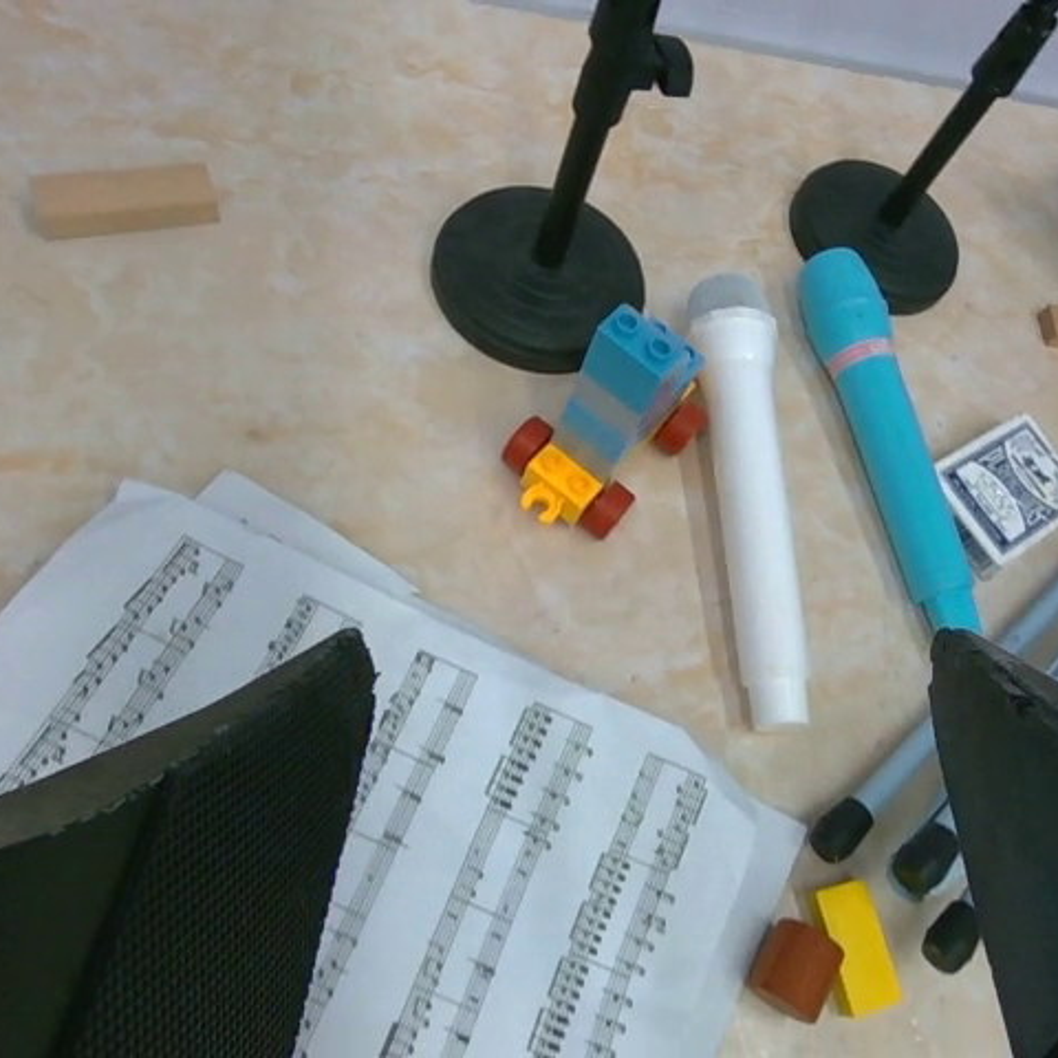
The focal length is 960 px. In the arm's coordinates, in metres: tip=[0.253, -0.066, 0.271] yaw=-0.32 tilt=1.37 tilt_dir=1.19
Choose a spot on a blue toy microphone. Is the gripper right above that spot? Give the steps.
Blue toy microphone: at (840, 303)
Going straight down, the gripper lands at: (456, 876)
Error right in the image ≈ 0.170 m
Error up in the image ≈ 0.293 m
Image right, in the arm's axes = (cos(yaw), sin(yaw)) = (cos(-0.32), sin(-0.32)) = (0.949, -0.315)
Image up, in the arm's axes = (-sin(yaw), cos(yaw)) = (0.315, 0.949)
Move = error right · image right + error up · image up = 0.170 · (0.949, -0.315) + 0.293 · (0.315, 0.949) = (0.254, 0.225) m
New position = tip + move = (0.253, -0.066) + (0.254, 0.225) = (0.507, 0.159) m
Length of the move = √(0.254² + 0.225²) = 0.339 m
Lined up (within 0.02 m)? 0.339 ≥ 0.02, so no
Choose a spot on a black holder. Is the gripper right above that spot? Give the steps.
Black holder: at (536, 270)
Going straight down, the gripper lands at: (456, 876)
Error right in the image ≈ 0.009 m
Error up in the image ≈ 0.287 m
Image right, in the arm's axes = (cos(yaw), sin(yaw)) = (cos(-0.32), sin(-0.32)) = (0.949, -0.315)
Image up, in the arm's axes = (-sin(yaw), cos(yaw)) = (0.315, 0.949)
Move = error right · image right + error up · image up = 0.009 · (0.949, -0.315) + 0.287 · (0.315, 0.949) = (0.099, 0.270) m
New position = tip + move = (0.253, -0.066) + (0.099, 0.270) = (0.352, 0.204) m
Length of the move = √(0.099² + 0.270²) = 0.288 m
Lined up (within 0.02 m)? 0.288 ≥ 0.02, so no
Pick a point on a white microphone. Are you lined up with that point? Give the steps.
White microphone: at (730, 318)
Going straight down, the gripper lands at: (456, 876)
Error right in the image ≈ 0.104 m
Error up in the image ≈ 0.262 m
Image right, in the arm's axes = (cos(yaw), sin(yaw)) = (cos(-0.32), sin(-0.32)) = (0.949, -0.315)
Image up, in the arm's axes = (-sin(yaw), cos(yaw)) = (0.315, 0.949)
Move = error right · image right + error up · image up = 0.104 · (0.949, -0.315) + 0.262 · (0.315, 0.949) = (0.181, 0.216) m
New position = tip + move = (0.253, -0.066) + (0.181, 0.216) = (0.434, 0.150) m
Length of the move = √(0.181² + 0.216²) = 0.282 m
Lined up (within 0.02 m)? 0.282 ≥ 0.02, so no
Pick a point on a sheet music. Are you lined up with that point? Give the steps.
Sheet music: at (556, 891)
Going straight down, the gripper lands at: (456, 876)
Error right in the image ≈ 0.040 m
Error up in the image ≈ -0.004 m
Image right, in the arm's axes = (cos(yaw), sin(yaw)) = (cos(-0.32), sin(-0.32)) = (0.949, -0.315)
Image up, in the arm's axes = (-sin(yaw), cos(yaw)) = (0.315, 0.949)
Move = error right · image right + error up · image up = 0.040 · (0.949, -0.315) + (-0.004) · (0.315, 0.949) = (0.037, -0.016) m
New position = tip + move = (0.253, -0.066) + (0.037, -0.016) = (0.290, -0.082) m
Length of the move = √(0.037² + (-0.016)²) = 0.040 m
Lined up (within 0.02 m)? 0.040 ≥ 0.02, so no
